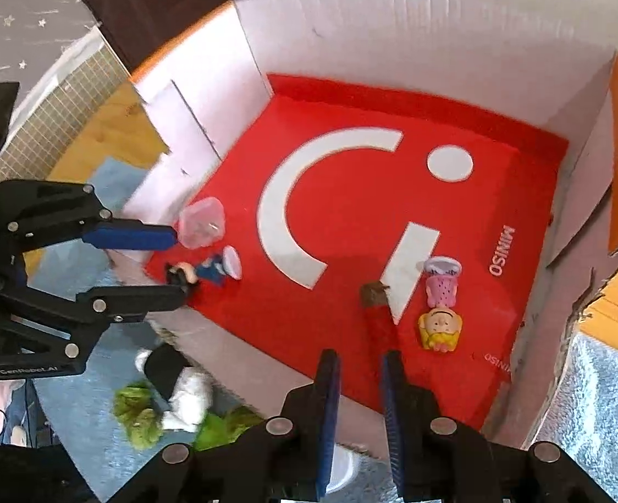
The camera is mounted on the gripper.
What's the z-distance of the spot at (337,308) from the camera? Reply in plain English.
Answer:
Close to 0.200 meters.
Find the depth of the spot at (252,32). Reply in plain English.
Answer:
Its depth is about 0.251 meters.
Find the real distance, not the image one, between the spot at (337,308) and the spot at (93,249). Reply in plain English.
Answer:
About 0.276 meters apart.
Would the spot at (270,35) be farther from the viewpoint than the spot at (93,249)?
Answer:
No
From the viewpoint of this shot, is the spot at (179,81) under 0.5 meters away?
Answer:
Yes
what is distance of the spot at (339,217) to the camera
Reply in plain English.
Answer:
It's about 0.230 meters away.
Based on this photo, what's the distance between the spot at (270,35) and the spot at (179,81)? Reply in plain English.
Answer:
approx 0.086 meters
